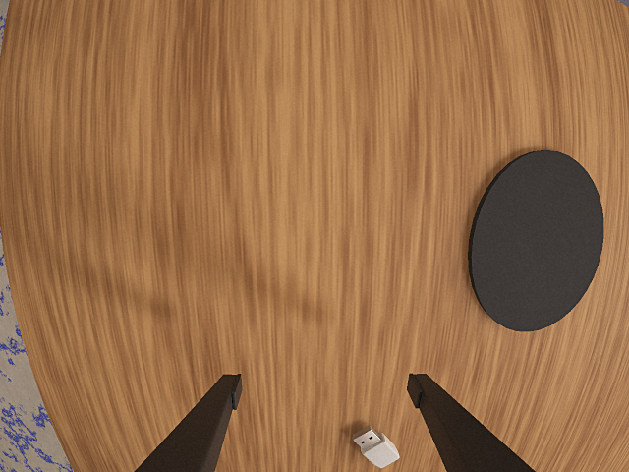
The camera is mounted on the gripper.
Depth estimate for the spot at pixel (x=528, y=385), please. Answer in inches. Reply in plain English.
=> The spot at pixel (x=528, y=385) lies at roughly 7 in from the camera.
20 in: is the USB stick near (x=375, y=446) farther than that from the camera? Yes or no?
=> No
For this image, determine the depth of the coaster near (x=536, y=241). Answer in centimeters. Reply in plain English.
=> The coaster near (x=536, y=241) appears at a camera distance of 16 cm.
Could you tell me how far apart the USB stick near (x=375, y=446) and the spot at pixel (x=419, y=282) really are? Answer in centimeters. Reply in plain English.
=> In the real scene, the USB stick near (x=375, y=446) and the spot at pixel (x=419, y=282) are separated by 10 cm, point to point.
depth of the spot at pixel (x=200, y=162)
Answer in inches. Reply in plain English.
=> The z-distance from the camera to the spot at pixel (x=200, y=162) is 6 in.
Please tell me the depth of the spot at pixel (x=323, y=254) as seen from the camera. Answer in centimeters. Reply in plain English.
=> The spot at pixel (x=323, y=254) lies at roughly 16 cm from the camera.
